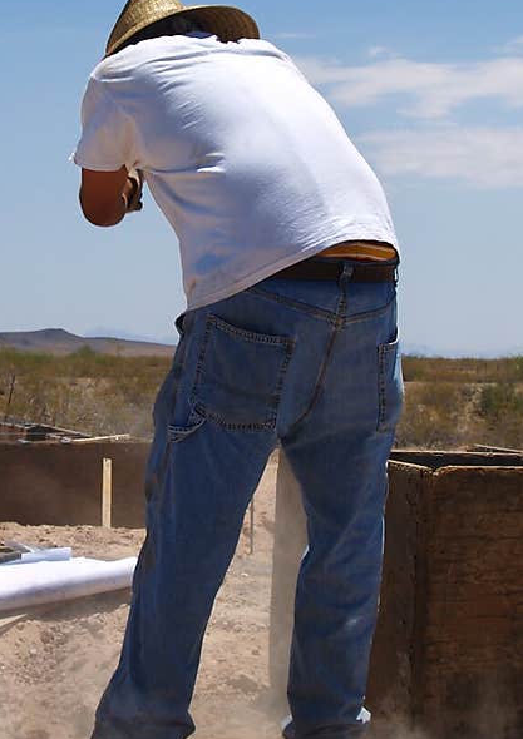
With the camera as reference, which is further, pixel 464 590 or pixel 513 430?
pixel 513 430

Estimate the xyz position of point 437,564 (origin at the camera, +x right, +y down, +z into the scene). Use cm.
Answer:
(49, 54, 414)

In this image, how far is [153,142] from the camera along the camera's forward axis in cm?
346

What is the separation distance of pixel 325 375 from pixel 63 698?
6.99 feet

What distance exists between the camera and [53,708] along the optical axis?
5013 mm

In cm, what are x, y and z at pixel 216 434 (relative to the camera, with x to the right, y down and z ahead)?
(-10, 15, 341)

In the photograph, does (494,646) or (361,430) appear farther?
(494,646)

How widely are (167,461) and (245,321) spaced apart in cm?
38

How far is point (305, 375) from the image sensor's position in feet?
11.2

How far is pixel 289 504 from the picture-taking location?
476 centimetres

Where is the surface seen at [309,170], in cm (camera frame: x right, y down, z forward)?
(11, -46, 341)

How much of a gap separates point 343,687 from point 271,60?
1568 millimetres

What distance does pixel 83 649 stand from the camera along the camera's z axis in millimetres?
5384

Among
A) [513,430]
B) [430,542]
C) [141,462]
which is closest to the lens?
[430,542]

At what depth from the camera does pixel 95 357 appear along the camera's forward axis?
153 ft

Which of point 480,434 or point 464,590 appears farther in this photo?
point 480,434

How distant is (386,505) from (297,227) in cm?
132

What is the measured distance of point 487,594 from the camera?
4.21 meters

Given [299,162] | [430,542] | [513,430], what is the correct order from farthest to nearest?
1. [513,430]
2. [430,542]
3. [299,162]

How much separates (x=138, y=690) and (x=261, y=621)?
258 centimetres

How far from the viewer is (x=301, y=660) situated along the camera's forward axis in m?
3.71

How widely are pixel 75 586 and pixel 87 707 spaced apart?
0.89 m

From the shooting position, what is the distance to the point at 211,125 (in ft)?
11.1
